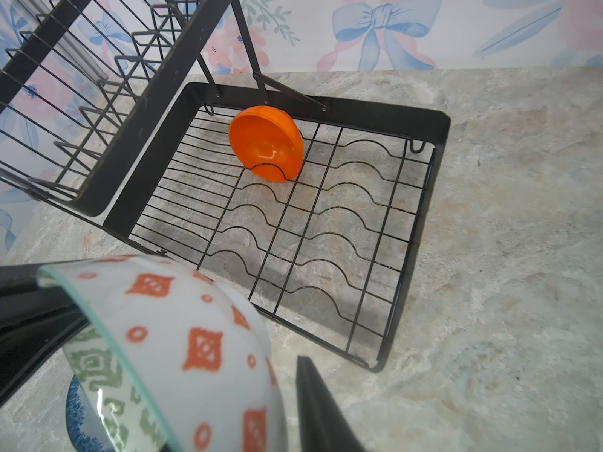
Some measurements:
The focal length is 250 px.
Question: What's the distance to the point at (311, 391) from the camera position? In inches, please. Round it.
Answer: 3

Question: Judging from the image, how far is the point at (372, 19) from the point at (376, 372)? In inches, please. Round it.
Answer: 18

Question: In terms of depth, which comes first from the camera: the point at (230, 86) or the point at (20, 284)?
Answer: point at (20, 284)

Question: Not the pixel distance, the real one: how far is the point at (20, 284) from the point at (311, 391)? In inches, please. Round it.
Answer: 4

Question: Check whether the point at (376, 372) lies at a greater depth than the point at (372, 19). Return a boolean.
Answer: False

Question: Looking at this photo, what's the depth of the point at (222, 257)? In inches, please. Round it.
Answer: 15

